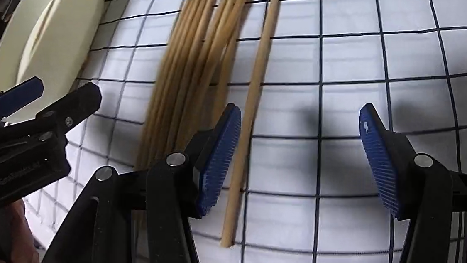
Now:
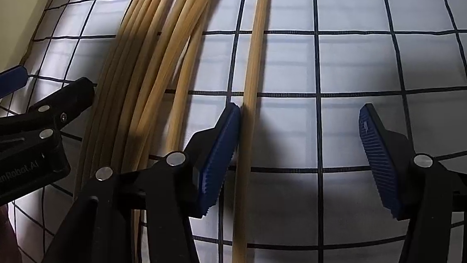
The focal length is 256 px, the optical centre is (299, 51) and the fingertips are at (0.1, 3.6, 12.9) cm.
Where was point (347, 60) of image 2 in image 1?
[343, 57]
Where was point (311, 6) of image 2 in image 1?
[317, 15]
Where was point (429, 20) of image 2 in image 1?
[414, 20]
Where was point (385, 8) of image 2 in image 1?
[377, 13]
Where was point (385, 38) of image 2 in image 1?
[375, 38]
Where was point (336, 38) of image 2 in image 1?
[335, 40]
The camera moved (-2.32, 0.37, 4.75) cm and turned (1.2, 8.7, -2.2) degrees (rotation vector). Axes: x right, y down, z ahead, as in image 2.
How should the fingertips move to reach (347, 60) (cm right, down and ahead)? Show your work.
Match in image 1: (343, 57)
Lens distortion: small
With the camera's turn undone = (343, 57) rotated by (-1.2, -8.7, 2.2) degrees = (303, 63)
Shift in x = 303 - 347 = -44 px
Pixels from centre = 303 - 299 = 4 px
Depth = (focal length × move right - pixels from centre × move ahead) / shift = (256 × (-2.32) - 4 × 4.75) / (-44) = (-593.92 - 19) / (-44) = -612.92 / (-44) = 13.9 cm
Right of the camera = (x - centre x) × depth / focal length = (347 - 299) × 13.9 / 256 = 2.6 cm
Down from the camera = (y - centre y) × depth / focal length = (60 - 51) × 13.9 / 256 = 0.5 cm
From the fingertips = (right, down, depth) - fingertips = (2.6, 0.5, 13.9) - (0.1, 3.6, 12.9) = (2.5, -3.1, 1.0) cm
Between the fingers? no
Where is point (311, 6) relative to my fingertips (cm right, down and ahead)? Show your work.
Match in image 1: (317, 15)
Lens distortion: small
With the camera's turn undone = (317, 15) rotated by (-1.2, -8.7, 2.2) degrees = (279, 20)
Shift in x = 279 - 311 = -32 px
Pixels from centre = 279 - 299 = -20 px
Depth = (focal length × move right - pixels from centre × move ahead) / shift = (256 × (-2.32) - (-20) × 4.75) / (-32) = (-593.92 - (-95)) / (-32) = -498.92 / (-32) = 15.6 cm
Right of the camera = (x - centre x) × depth / focal length = (311 - 299) × 15.6 / 256 = 0.7 cm
Down from the camera = (y - centre y) × depth / focal length = (6 - 51) × 15.6 / 256 = -2.7 cm
From the fingertips = (right, down, depth) - fingertips = (0.7, -2.7, 15.6) - (0.1, 3.6, 12.9) = (0.6, -6.3, 2.7) cm
Between the fingers? no
